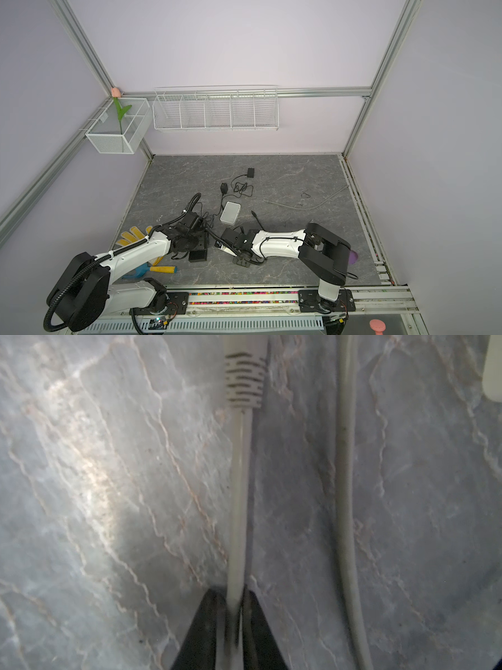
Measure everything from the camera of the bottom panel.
(1) Follow the gripper's pointing line: does it get within 4 centimetres of the plug seen at (241, 374)? Answer yes or no.
Solution: no
(2) The plug seen at (241, 374): how far in front of the fingers, along the direction the hand points? (Unit: cm) Digits only.
Solution: 2.0
